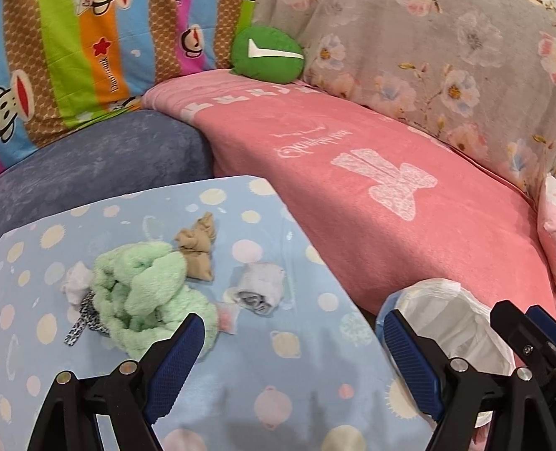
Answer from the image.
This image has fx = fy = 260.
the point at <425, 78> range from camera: 73.1 cm
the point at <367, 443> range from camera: 19.6 cm
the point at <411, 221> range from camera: 43.2 cm
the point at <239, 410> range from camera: 21.9 cm
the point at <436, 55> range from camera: 64.5 cm
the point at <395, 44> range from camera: 72.8 cm
